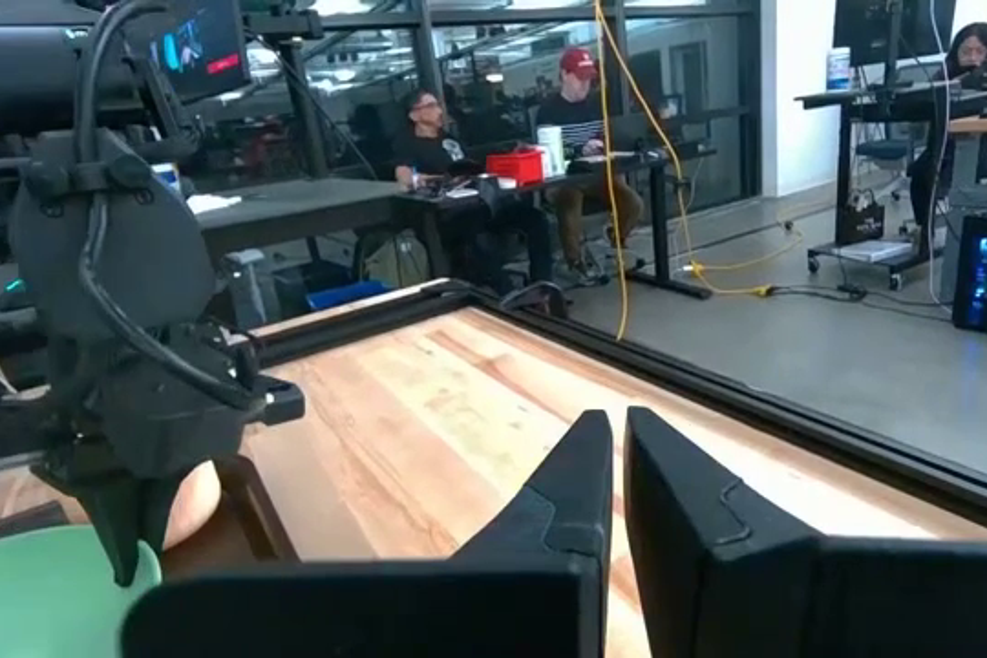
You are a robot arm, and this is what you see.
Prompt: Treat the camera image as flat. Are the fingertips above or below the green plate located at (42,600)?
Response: above

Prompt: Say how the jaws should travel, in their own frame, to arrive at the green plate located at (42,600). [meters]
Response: left: 0.303 m / down: 0.209 m / forward: 0.161 m

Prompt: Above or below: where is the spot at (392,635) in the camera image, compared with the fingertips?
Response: below

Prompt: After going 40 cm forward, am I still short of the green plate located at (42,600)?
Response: no

